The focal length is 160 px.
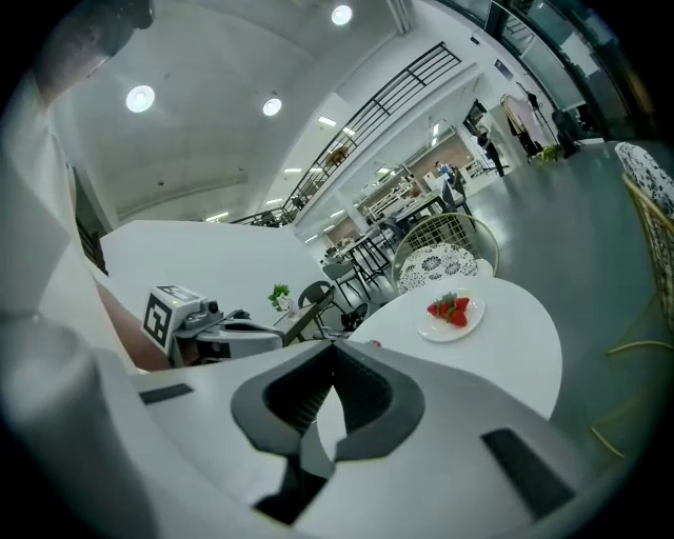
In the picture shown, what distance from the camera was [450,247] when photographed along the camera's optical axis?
742mm

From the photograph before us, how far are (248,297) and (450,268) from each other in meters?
2.913

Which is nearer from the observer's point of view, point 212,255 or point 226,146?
point 212,255

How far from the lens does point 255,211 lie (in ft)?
20.382

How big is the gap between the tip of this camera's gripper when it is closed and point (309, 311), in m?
1.218

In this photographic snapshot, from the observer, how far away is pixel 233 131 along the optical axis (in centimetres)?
315.3

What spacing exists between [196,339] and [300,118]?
19.041ft

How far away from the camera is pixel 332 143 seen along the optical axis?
4.260 m

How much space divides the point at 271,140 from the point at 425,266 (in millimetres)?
5816

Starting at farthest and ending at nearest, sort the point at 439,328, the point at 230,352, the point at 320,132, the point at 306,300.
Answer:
1. the point at 320,132
2. the point at 306,300
3. the point at 439,328
4. the point at 230,352

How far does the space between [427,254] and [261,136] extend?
5702 mm

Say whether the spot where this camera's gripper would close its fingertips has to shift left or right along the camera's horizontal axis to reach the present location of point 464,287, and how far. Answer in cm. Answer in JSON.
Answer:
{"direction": "right", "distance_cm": 31.8}

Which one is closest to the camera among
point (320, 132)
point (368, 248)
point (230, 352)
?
point (230, 352)

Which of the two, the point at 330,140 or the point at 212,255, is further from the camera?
the point at 330,140

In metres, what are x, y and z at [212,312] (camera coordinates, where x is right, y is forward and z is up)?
(-0.184, 0.196, -0.070)

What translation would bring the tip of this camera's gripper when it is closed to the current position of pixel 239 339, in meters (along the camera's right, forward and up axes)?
(-0.106, 0.052, -0.034)

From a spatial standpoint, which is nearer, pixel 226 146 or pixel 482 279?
pixel 482 279

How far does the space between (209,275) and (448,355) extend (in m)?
3.187

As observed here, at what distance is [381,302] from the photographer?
6.628 ft

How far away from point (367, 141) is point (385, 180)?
124.4cm

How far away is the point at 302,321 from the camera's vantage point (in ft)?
3.837

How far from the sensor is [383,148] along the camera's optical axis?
3659 millimetres

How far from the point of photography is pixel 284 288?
1385mm

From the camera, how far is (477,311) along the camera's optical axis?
23.9cm

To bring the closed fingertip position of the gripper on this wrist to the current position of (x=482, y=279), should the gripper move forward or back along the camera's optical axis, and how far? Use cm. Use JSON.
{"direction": "forward", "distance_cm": 19.0}

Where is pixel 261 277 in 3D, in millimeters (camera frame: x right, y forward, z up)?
(-1509, 3035, -251)

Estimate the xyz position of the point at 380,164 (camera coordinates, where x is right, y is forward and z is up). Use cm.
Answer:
(132.6, 423.5, 301.3)
